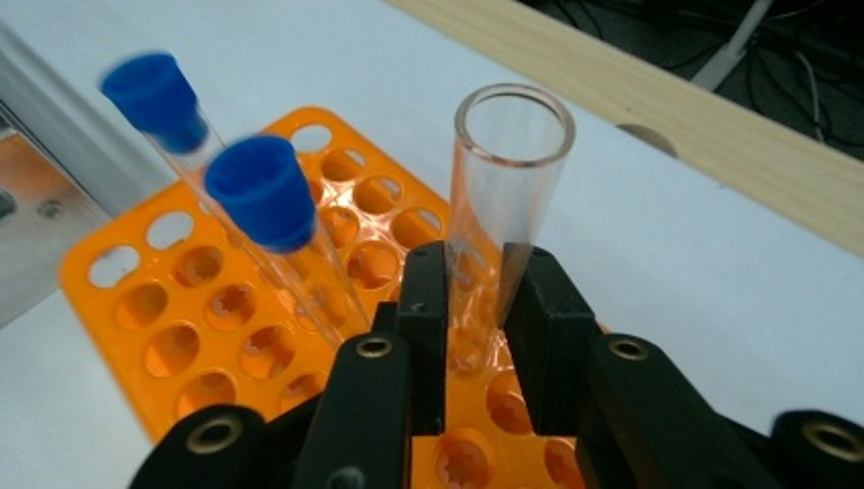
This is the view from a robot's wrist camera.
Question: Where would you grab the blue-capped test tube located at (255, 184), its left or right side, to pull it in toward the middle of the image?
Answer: Right.

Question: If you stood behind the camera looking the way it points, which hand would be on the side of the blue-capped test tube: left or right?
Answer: Left.

